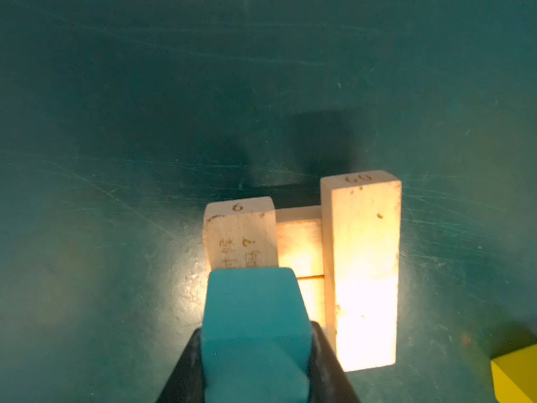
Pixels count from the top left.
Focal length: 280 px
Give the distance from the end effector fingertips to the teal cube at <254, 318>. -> The Euclidean distance from the gripper fingertips to the teal cube at <254, 318> is 2.1 centimetres.
